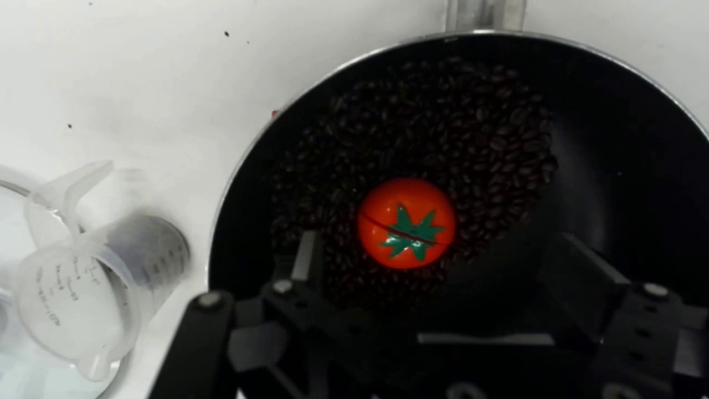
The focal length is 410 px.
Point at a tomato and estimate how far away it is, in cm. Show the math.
Location: (405, 215)
Endpoints: (358, 223), (455, 223)
Size in pixels = 455 - 358 = 97 px
Physical size ≈ 6.1 cm
Depth = focal length · physical size / size in pixels = 410 · 6.1 / 97 = 25.8 cm
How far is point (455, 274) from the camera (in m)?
0.293
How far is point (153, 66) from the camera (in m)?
0.287
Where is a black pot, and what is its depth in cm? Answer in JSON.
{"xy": [626, 195], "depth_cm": 22.6}
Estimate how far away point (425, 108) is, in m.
0.260
